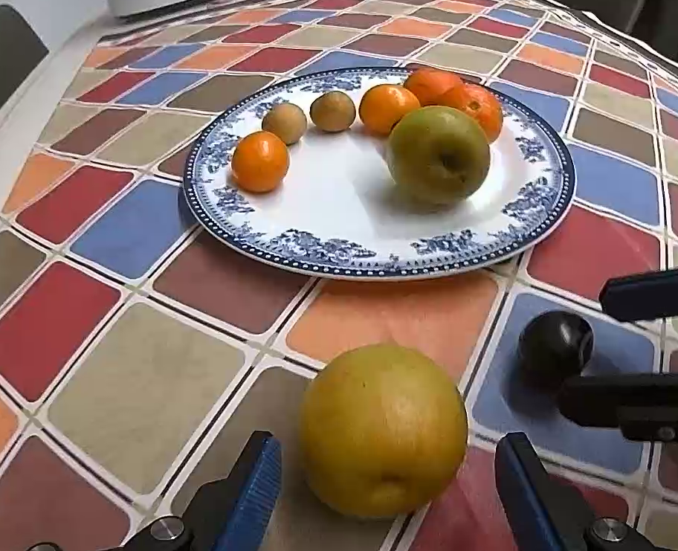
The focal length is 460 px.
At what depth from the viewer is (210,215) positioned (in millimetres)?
214

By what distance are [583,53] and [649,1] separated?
1384 millimetres

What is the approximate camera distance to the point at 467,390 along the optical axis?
0.156m

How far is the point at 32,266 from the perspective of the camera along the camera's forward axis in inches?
8.76

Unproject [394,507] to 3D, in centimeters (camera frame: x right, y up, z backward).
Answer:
(1.4, -6.0, -10.7)

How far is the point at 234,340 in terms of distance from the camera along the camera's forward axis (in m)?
0.178

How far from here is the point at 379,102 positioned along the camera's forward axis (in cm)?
25.9

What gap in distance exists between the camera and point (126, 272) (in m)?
0.210

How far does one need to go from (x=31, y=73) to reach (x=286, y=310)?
66.8cm

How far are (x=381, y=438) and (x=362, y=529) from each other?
0.149ft

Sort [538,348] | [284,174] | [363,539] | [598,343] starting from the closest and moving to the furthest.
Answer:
[363,539] → [538,348] → [598,343] → [284,174]

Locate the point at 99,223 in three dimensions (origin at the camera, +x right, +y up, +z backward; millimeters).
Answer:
(-141, 33, -241)

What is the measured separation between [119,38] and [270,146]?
21.11 inches

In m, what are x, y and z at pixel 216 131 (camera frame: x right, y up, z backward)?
(-0.078, 0.092, -0.273)

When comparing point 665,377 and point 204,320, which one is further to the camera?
point 204,320

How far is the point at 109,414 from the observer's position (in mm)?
158

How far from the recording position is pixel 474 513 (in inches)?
4.93

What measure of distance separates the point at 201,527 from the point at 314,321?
11.0 cm

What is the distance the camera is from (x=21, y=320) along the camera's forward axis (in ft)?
0.639

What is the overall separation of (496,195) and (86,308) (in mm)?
213

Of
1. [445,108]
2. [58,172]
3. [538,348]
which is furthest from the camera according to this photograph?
[58,172]

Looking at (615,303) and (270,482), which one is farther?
(615,303)
